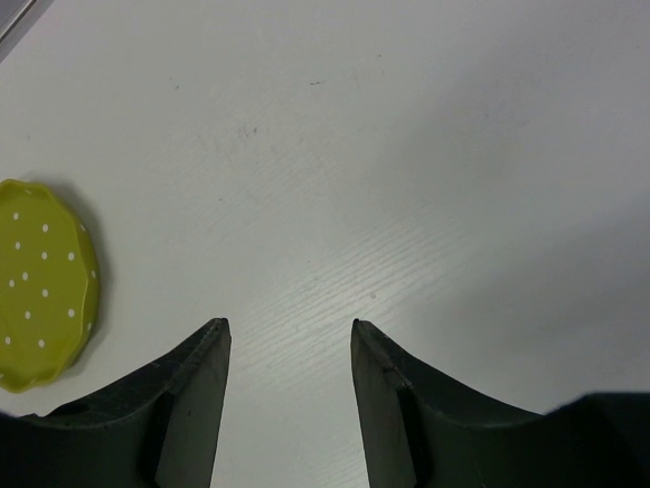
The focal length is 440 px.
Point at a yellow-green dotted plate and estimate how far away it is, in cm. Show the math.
Location: (24, 285)
Edge pixels: (22, 181), (22, 391)
Size in the image = 391 − 181 = 210 px
Physical size ≈ 19.0 cm
Distance = focal length × physical size ÷ size in the image = 440 × 19.0 ÷ 210 = 39.8 cm
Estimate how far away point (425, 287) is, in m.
0.276
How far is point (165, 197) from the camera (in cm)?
35.9
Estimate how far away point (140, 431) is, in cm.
6.5
